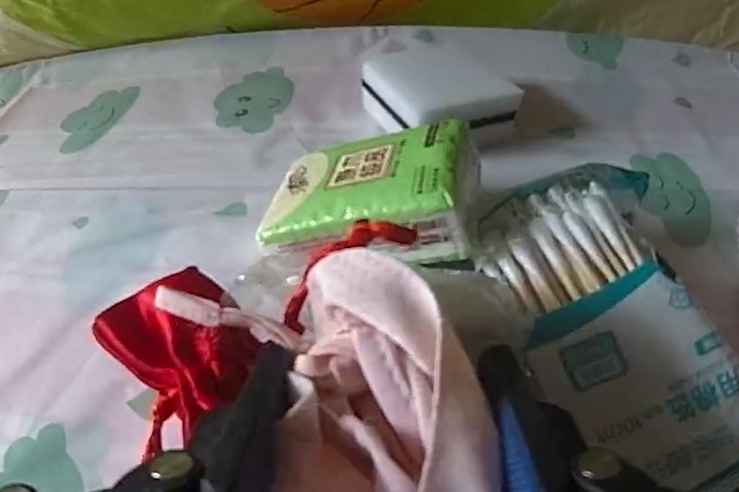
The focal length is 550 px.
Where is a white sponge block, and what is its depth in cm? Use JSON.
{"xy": [444, 93], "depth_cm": 23.6}
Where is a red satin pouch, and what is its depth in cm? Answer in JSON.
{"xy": [175, 335], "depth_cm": 12.7}
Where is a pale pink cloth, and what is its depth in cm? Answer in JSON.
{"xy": [400, 417], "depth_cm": 9.8}
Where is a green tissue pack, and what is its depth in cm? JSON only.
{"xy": [373, 183], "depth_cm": 17.1}
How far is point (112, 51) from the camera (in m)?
0.34
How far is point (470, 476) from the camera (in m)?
0.09
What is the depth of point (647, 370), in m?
0.14
